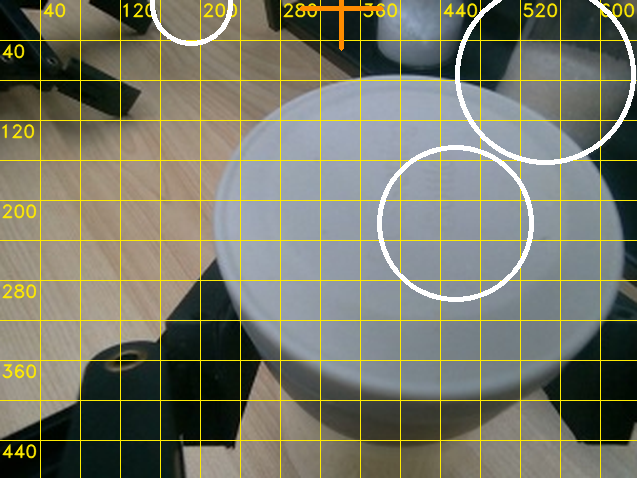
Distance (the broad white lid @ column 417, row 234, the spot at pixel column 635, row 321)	3.9 cm
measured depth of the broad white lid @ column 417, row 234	6.2 cm
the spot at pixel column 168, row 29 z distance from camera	32.2 cm
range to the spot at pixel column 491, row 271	5.9 cm
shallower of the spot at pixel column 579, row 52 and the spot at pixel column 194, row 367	The spot at pixel column 194, row 367
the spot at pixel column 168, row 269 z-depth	20.7 cm
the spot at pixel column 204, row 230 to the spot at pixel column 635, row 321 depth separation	15.3 cm
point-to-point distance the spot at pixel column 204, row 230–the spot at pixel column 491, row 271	18.0 cm
